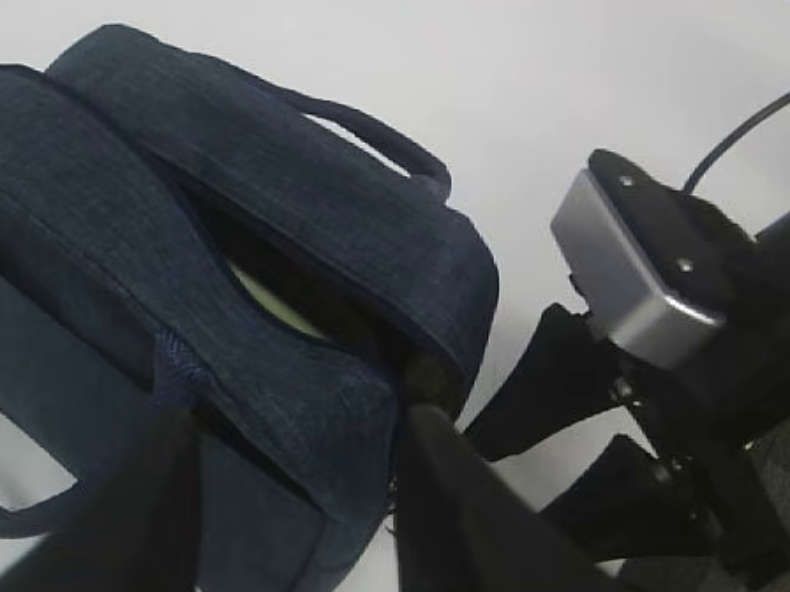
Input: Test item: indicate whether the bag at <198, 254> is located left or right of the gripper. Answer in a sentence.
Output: From the hand's current position, the bag at <198, 254> is to the left.
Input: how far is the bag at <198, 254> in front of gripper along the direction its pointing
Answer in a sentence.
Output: The approach-axis offset between the TCP and the bag at <198, 254> is 6.6 in.
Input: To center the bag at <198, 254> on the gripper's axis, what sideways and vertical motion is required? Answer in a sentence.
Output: The gripper should go 1.3 in to the left and 1.3 in down.
